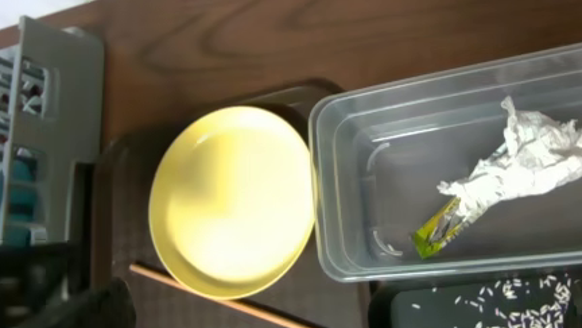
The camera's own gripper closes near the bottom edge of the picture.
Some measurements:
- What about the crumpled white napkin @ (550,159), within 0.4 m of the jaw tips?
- Yes
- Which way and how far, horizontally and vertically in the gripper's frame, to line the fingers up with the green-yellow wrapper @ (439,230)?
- To line the gripper up with the green-yellow wrapper @ (439,230) in its own frame, it should move 0.07 m to the right and 0.12 m down.
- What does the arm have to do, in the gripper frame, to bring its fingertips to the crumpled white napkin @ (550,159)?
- You'd move 0.15 m to the right, 0.06 m down and 0.21 m forward.
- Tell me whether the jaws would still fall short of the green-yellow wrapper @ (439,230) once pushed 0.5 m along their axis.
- No
